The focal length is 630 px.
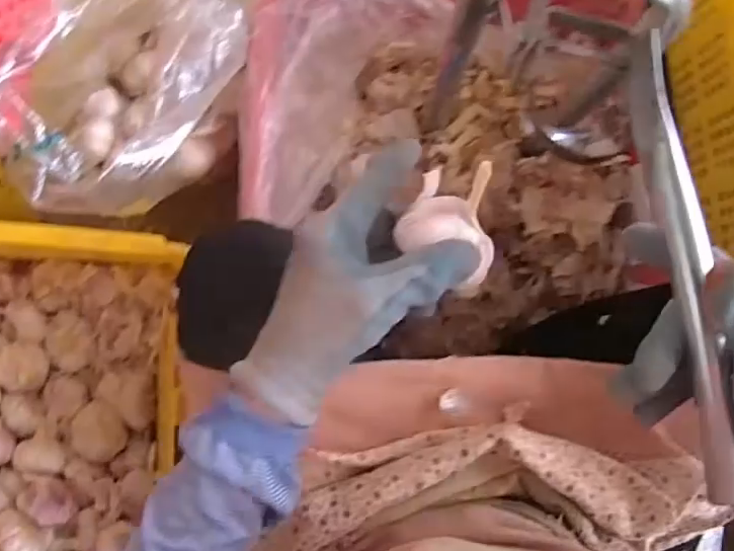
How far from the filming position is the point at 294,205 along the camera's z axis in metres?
0.641

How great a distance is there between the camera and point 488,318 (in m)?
0.707

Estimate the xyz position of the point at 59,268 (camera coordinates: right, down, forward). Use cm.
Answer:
(-31.3, -0.8, 58.3)

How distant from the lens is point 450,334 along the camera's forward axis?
70.3cm

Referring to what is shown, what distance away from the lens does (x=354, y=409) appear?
451 millimetres

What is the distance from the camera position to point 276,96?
592mm

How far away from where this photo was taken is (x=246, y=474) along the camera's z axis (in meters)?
0.329

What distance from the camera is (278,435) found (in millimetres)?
353

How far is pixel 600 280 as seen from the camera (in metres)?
0.653

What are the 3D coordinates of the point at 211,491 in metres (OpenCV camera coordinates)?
(-0.088, 0.124, 0.334)

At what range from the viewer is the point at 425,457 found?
423mm
